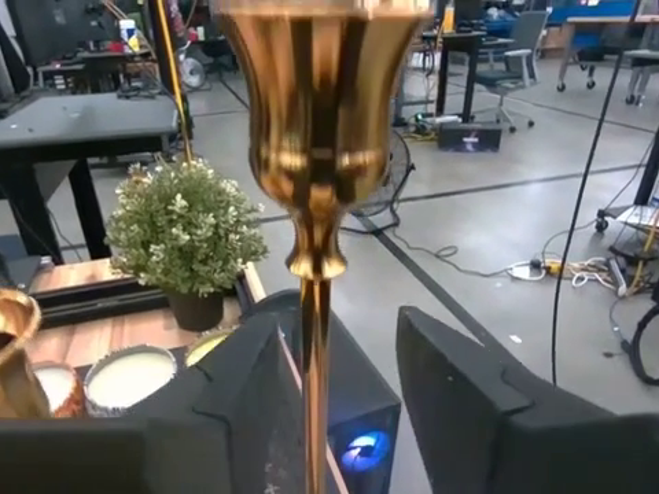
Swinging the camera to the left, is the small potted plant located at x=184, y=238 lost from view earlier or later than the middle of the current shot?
later

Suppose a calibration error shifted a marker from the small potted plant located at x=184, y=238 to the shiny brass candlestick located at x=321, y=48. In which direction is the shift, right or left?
right

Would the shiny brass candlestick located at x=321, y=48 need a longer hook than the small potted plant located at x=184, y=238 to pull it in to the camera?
no

